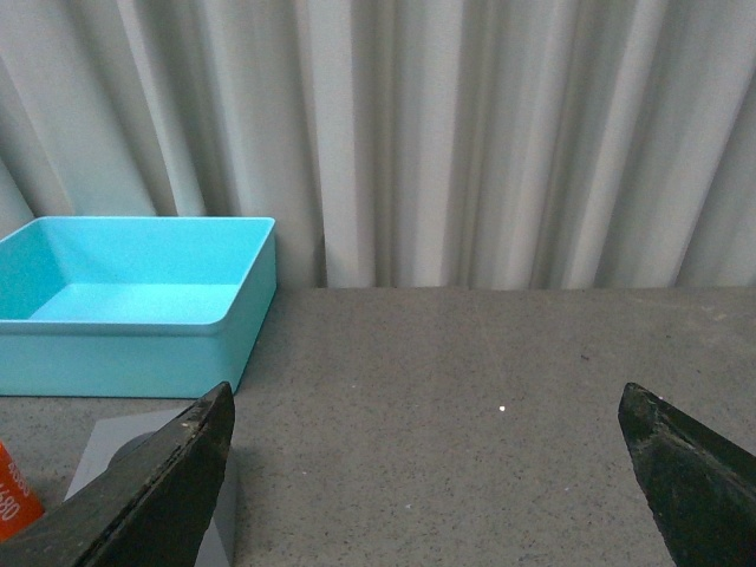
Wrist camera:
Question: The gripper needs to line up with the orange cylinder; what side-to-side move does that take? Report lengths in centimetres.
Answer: Left 26.3 centimetres.

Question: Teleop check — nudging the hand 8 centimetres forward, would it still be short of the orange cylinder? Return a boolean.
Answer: True

